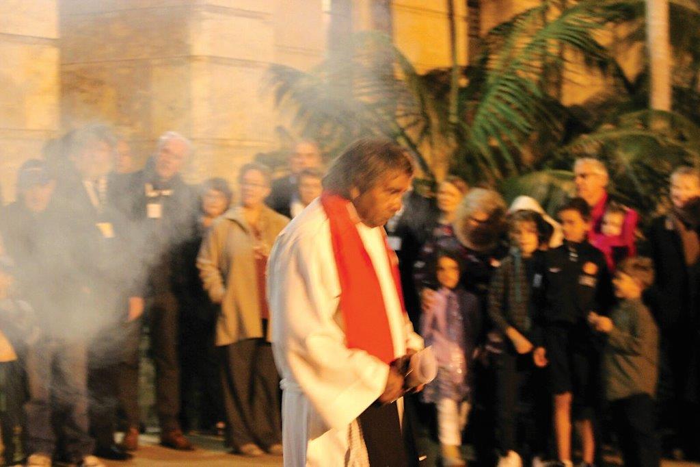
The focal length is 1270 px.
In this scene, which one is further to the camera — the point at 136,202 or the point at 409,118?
the point at 409,118

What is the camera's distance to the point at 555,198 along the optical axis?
28.8 feet

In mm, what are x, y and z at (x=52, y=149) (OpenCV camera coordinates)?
(-1690, -476, 7238)

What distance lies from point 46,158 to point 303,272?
11.7 feet

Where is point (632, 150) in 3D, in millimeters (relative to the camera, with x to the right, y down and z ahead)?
(2022, -589, 9102)

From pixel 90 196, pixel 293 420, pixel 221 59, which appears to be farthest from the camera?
pixel 221 59

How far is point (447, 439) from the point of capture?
7.25 m

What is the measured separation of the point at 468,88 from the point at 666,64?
1.56 m

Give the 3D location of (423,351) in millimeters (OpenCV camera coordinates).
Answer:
(245, 392, 4234)

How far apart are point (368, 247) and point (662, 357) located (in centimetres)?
380

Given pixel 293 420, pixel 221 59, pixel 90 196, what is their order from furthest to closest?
pixel 221 59
pixel 90 196
pixel 293 420

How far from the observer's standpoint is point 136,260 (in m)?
7.52

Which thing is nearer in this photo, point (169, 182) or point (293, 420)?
point (293, 420)

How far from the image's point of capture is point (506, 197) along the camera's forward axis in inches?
356

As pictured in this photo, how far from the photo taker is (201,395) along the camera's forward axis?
8328mm

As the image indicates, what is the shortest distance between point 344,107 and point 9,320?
3.46 metres

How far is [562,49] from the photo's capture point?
412 inches

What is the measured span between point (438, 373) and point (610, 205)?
4.96 ft

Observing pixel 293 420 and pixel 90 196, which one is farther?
pixel 90 196

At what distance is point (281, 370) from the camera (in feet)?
13.8

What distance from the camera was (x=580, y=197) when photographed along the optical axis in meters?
7.45

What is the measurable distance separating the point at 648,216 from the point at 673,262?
4.74ft

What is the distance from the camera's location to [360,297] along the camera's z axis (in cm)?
413
